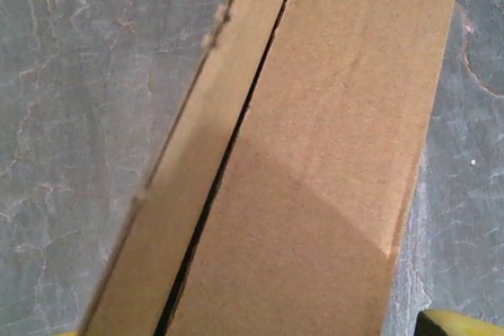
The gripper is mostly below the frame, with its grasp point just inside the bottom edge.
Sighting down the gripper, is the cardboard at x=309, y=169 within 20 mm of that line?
No
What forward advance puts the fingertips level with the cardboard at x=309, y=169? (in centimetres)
1.1
